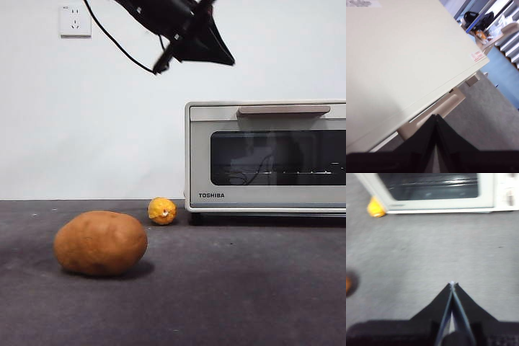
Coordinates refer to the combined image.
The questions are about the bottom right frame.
the oven at pixel (443, 187) vertical alignment error from the tool axis, hand camera: Up 0.07 m
fingers to the oven at pixel (443, 187) forward along the tool axis: 0.30 m
